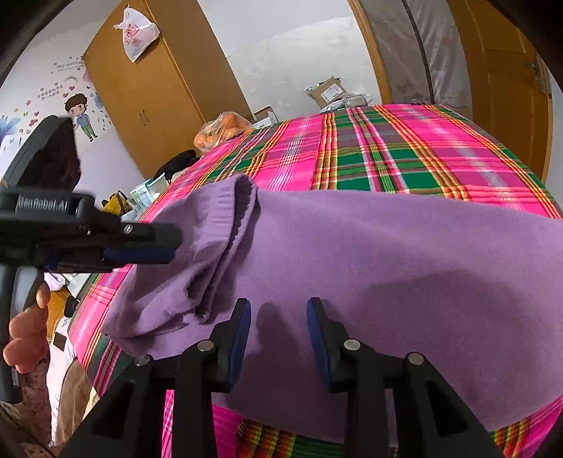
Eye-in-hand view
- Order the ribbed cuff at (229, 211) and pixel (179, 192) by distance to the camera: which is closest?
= ribbed cuff at (229, 211)
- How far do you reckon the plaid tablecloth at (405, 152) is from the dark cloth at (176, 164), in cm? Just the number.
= 92.3
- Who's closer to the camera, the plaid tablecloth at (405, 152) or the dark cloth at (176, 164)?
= plaid tablecloth
